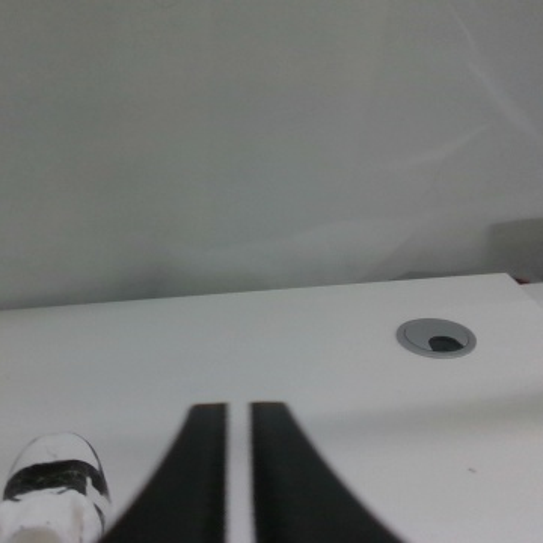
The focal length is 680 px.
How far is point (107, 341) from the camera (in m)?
0.53
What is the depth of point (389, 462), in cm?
38.9
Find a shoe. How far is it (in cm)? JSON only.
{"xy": [55, 495], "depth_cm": 27.7}
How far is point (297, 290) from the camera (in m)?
0.60
